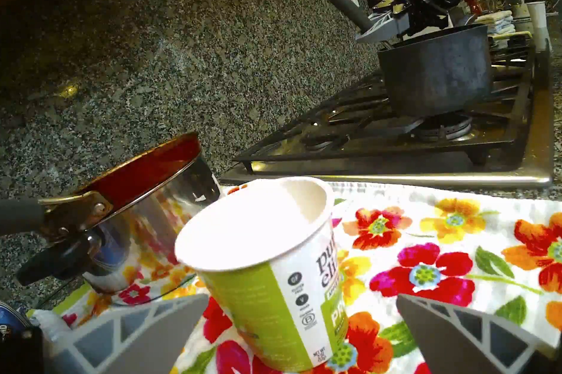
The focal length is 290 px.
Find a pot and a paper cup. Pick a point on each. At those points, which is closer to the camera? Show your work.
Pot: pixel (437, 72), depth: about 32.3 cm
Paper cup: pixel (292, 304), depth: about 13.3 cm
Comparison: 13.3 < 32.3
Closer to the camera: paper cup
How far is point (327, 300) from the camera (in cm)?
14.9
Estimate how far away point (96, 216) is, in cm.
22.4
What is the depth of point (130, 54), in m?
0.463
